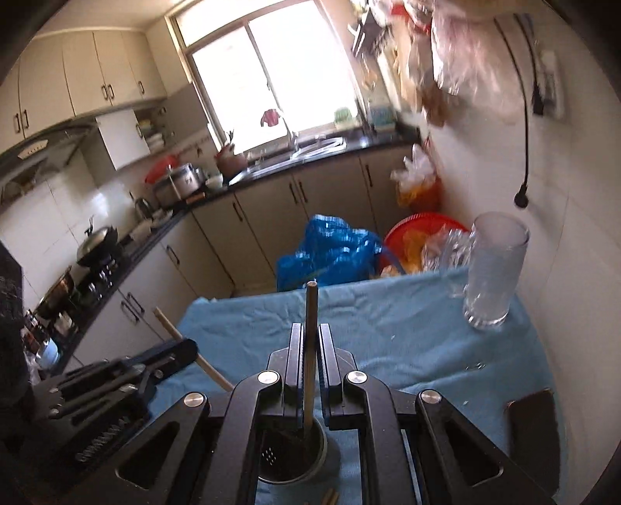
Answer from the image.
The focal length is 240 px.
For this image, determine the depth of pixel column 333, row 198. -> 125.8 cm
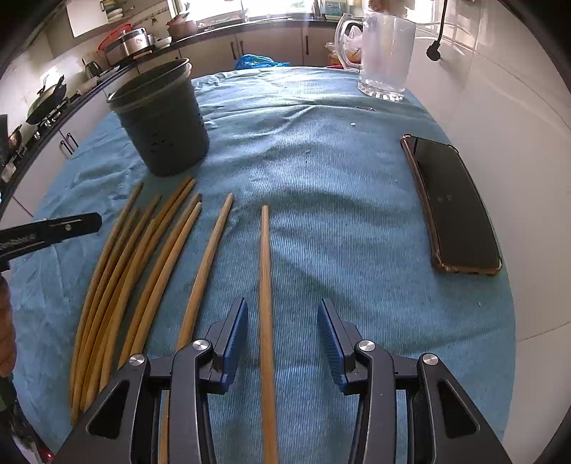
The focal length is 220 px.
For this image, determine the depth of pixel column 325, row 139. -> 20.2 cm
